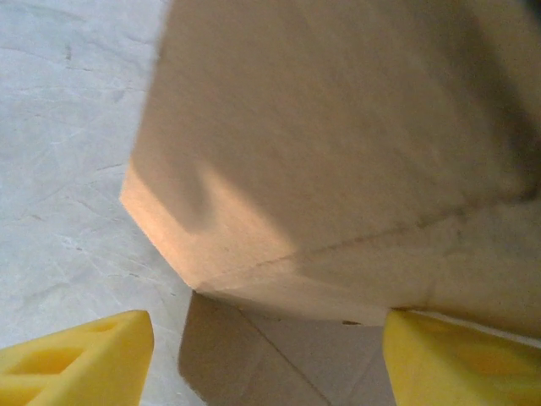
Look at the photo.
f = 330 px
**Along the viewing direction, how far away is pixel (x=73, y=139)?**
19.5 cm

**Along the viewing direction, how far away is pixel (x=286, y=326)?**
19.5 cm

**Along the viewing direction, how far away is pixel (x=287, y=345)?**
19.3 cm

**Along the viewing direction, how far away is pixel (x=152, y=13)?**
23.9 cm

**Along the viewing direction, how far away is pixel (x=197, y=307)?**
18.6 cm

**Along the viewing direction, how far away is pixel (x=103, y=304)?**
17.3 cm

